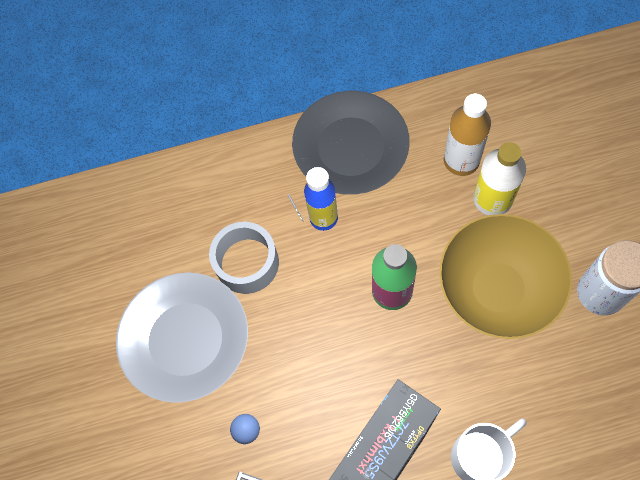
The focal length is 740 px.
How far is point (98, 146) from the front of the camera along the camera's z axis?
212.0 centimetres

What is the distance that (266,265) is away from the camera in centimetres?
105.7

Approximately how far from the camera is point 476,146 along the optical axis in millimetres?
1054

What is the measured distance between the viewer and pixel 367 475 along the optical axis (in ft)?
2.393

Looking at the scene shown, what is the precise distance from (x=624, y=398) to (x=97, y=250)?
79.0cm

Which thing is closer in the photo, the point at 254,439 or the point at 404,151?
the point at 254,439

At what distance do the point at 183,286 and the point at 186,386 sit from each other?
14.5cm

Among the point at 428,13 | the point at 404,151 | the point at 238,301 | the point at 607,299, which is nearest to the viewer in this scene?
the point at 607,299

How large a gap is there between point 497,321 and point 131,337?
0.520 metres

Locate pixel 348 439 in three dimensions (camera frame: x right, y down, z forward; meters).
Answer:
(0.039, 0.271, 1.010)

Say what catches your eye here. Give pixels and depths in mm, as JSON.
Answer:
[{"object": "bowl", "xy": [505, 276], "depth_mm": 1073}, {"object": "bottle", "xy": [393, 277], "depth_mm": 961}, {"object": "plate", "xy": [352, 141], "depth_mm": 1169}]

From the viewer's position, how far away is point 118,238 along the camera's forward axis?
1140mm

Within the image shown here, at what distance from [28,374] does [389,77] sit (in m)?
1.399

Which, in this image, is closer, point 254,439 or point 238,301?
point 254,439

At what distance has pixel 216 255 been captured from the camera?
1.074 metres

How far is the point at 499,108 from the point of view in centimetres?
117.8

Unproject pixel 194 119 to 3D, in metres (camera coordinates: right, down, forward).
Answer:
(-0.358, -0.344, 2.132)

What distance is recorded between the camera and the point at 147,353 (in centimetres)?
106.6
